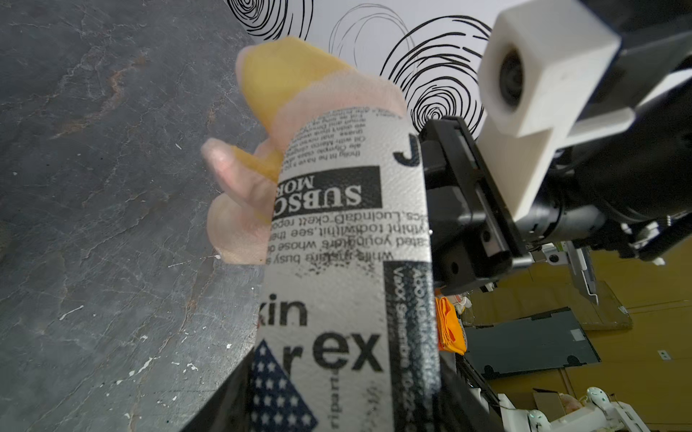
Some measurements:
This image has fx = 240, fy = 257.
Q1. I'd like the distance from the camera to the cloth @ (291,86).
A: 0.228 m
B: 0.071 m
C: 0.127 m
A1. C

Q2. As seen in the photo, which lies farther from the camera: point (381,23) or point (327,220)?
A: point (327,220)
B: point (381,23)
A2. B

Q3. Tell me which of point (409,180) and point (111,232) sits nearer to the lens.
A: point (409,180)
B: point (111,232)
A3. A

